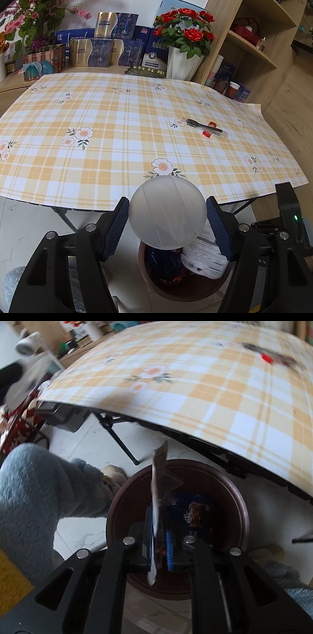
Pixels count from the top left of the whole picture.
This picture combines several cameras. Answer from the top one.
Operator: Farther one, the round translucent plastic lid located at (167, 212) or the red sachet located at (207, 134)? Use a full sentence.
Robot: Seen from the camera, of the round translucent plastic lid located at (167, 212) and the red sachet located at (207, 134) the further one is the red sachet.
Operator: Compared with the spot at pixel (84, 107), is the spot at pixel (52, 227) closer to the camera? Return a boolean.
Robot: false
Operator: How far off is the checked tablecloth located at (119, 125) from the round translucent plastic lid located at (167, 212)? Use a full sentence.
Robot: The vector from the round translucent plastic lid located at (167, 212) to the checked tablecloth located at (119, 125) has a length of 0.252 m.
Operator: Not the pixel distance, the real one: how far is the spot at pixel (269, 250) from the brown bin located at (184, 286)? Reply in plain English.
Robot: Straight-line distance, the spot at pixel (269, 250) to the brown bin located at (184, 286): 0.444 m.
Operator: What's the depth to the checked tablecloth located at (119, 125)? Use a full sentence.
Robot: The checked tablecloth located at (119, 125) lies at roughly 0.318 m from the camera.
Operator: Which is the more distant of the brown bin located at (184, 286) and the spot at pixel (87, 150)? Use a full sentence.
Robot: From the camera's viewpoint, the farther of the brown bin located at (184, 286) and the spot at pixel (87, 150) is the brown bin located at (184, 286).
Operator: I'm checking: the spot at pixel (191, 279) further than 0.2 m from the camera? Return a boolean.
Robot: true
